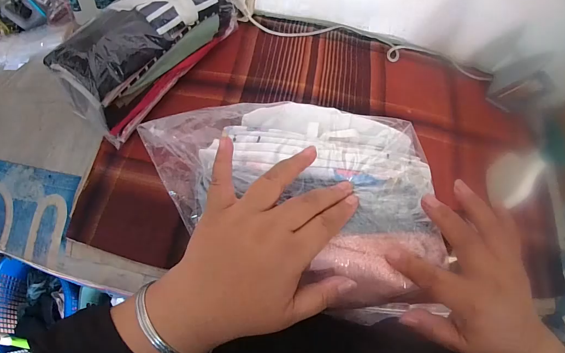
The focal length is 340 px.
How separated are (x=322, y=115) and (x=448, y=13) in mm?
593

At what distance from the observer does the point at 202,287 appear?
20.9 centimetres

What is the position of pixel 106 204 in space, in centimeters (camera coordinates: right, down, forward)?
(-31.6, 4.3, 54.0)

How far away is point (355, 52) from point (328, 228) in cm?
61.3

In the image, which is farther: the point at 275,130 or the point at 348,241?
the point at 275,130

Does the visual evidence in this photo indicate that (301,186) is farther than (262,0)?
No

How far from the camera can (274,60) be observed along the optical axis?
2.321 feet

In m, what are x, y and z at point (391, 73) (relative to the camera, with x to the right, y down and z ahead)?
(0.242, -0.241, 0.722)

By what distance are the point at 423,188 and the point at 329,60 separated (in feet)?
1.721

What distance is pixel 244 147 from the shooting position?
11.52 inches

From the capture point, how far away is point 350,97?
0.683 metres

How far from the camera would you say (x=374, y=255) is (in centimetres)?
25.2

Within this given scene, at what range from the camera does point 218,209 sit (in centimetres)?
23.2

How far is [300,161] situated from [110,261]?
43.0cm

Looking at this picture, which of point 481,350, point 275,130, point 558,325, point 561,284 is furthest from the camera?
point 561,284

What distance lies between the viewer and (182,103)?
2.061ft

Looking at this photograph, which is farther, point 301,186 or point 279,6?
point 279,6

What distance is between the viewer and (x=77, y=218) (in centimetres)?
53.8

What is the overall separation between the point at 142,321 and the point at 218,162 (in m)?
0.126

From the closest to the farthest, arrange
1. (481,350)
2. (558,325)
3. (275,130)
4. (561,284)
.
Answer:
(481,350) < (275,130) < (558,325) < (561,284)

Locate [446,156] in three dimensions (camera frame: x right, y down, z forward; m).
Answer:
(0.342, -0.047, 0.646)

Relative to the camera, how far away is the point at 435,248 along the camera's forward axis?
0.809 ft

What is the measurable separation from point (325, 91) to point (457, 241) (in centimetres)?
51.7
